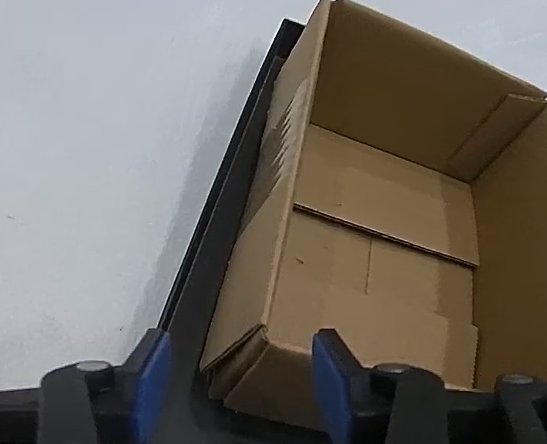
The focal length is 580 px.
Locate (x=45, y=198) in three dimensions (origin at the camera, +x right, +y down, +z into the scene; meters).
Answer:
(-0.126, -0.012, 0.302)

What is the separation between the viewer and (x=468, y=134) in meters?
0.339

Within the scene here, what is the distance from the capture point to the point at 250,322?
19.9 cm

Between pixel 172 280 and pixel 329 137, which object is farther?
pixel 329 137

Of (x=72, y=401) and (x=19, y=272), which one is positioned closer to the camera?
(x=72, y=401)

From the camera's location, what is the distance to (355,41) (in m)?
0.301

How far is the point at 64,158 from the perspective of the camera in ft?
1.038

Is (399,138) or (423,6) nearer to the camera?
(399,138)

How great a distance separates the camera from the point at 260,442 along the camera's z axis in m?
0.269

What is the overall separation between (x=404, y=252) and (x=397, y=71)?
0.103 meters

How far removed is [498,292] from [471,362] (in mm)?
40

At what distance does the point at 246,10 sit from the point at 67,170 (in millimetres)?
196

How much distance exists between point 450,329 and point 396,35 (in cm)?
16.2

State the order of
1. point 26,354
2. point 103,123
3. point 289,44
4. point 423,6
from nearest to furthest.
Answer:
point 26,354
point 103,123
point 289,44
point 423,6

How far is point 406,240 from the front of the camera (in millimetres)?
327

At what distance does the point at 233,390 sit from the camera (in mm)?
226

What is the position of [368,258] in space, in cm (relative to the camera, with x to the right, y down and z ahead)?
(5.3, 2.1, 31.9)

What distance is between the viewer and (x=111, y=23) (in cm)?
37.9

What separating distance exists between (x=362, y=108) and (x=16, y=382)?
0.246m

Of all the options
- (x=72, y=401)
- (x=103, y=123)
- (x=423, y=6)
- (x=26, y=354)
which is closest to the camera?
(x=72, y=401)

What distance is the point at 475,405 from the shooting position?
0.095 metres

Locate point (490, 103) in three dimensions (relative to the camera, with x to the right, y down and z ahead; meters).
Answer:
(0.127, -0.068, 0.315)

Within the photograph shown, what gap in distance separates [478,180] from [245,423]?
8.45 inches
